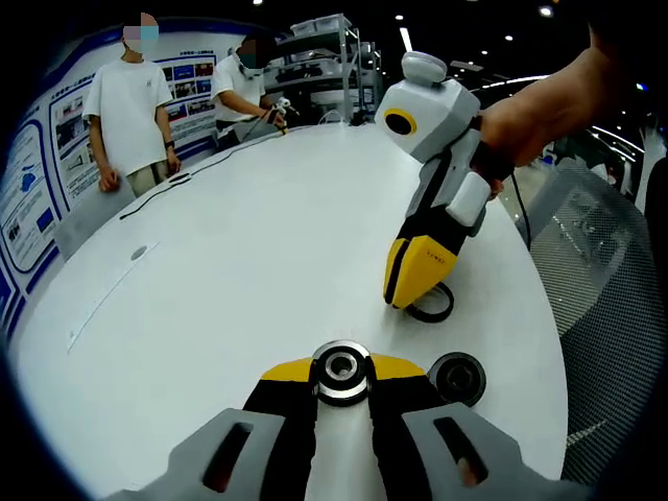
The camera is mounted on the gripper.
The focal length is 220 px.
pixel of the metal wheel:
(341,372)
